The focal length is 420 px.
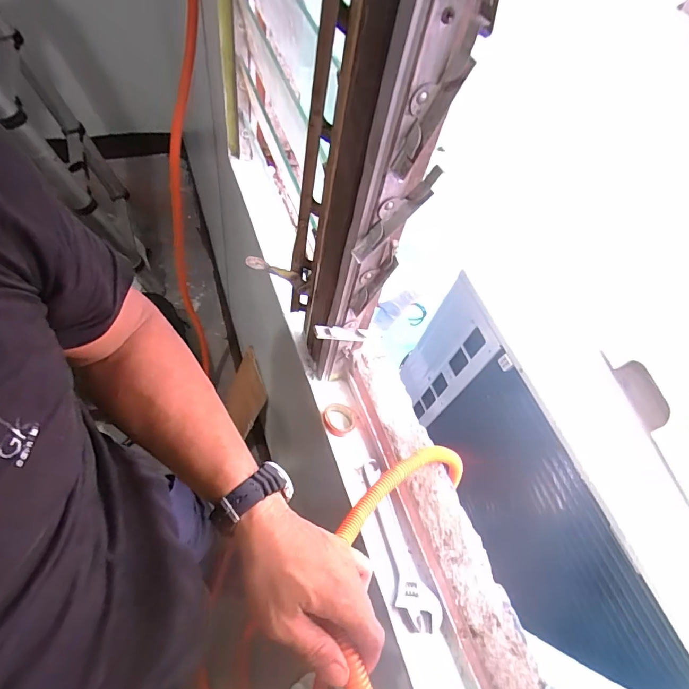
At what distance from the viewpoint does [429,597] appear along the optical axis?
0.480 m

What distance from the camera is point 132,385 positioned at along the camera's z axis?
363 millimetres

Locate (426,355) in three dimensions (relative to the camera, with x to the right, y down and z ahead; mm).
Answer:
(203, 28, 1033)

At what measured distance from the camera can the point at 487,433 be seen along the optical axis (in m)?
0.881

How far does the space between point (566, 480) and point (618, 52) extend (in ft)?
2.065

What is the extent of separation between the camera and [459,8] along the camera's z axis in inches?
9.39

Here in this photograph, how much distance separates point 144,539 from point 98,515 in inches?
2.48

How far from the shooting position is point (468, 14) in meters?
0.245

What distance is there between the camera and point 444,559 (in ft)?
1.712

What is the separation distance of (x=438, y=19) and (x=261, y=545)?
0.374 m

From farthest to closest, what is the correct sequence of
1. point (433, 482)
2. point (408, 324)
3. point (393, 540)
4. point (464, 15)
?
point (408, 324) > point (433, 482) > point (393, 540) > point (464, 15)

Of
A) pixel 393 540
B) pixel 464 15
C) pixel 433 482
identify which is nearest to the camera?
pixel 464 15

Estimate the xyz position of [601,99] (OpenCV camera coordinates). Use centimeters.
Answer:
(33.8, -32.2, 54.8)

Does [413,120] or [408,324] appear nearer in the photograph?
[413,120]

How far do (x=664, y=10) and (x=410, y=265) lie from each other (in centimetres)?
56.3

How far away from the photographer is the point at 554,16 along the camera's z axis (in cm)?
38.8

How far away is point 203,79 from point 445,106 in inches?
31.96

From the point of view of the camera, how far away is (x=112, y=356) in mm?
362

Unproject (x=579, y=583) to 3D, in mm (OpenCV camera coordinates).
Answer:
(418, 426, 742)

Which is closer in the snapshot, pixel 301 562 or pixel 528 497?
pixel 301 562

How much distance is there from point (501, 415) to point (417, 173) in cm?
59.7

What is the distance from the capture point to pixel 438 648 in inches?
18.10

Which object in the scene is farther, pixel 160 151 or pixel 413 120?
pixel 160 151
